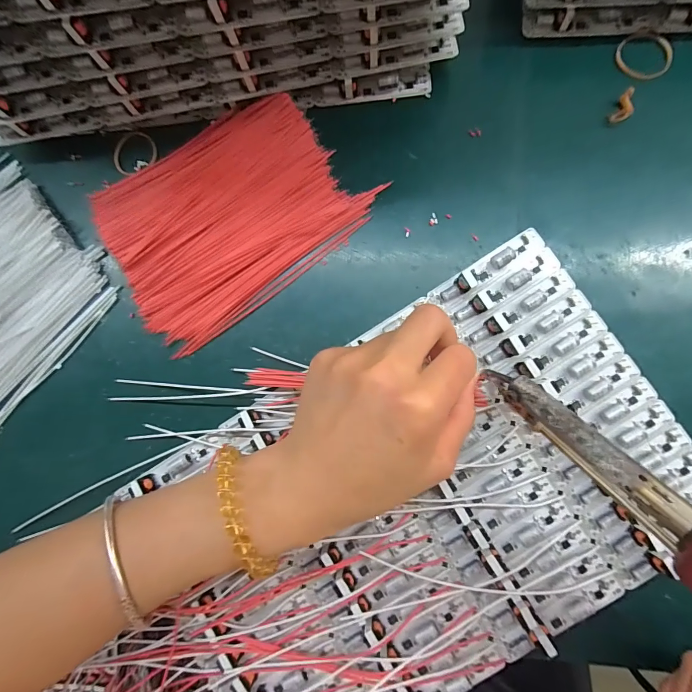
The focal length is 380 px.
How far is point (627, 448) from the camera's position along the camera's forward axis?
0.206 meters

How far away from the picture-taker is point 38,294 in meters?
0.246

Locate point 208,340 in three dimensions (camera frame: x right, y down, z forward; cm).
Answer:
(-8.7, -0.4, 24.0)

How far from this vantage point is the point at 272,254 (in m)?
0.238

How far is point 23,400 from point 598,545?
359 mm

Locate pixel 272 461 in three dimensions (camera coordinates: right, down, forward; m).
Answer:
(-0.035, 0.055, 0.182)

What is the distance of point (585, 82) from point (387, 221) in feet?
0.491

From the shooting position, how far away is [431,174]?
9.30 inches

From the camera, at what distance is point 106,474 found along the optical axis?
0.765 feet

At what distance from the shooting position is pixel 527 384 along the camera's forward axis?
7.32 inches

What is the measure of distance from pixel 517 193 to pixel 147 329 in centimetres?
24.5

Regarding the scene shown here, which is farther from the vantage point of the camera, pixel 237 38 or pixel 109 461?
pixel 109 461

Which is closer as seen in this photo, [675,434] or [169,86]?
[675,434]

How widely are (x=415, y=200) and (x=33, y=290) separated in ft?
0.828

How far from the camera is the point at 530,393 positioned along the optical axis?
0.183m

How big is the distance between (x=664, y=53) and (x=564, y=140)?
0.079m

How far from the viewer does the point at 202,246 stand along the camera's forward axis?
0.236 m

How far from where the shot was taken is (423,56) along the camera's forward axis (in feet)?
0.754

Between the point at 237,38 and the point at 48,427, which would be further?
the point at 48,427

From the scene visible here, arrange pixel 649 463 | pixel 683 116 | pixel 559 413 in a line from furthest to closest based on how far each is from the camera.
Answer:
pixel 683 116, pixel 649 463, pixel 559 413

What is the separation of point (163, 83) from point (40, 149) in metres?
0.102

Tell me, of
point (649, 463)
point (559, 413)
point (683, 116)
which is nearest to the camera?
point (559, 413)

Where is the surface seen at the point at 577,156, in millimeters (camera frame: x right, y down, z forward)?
(140, -115, 229)
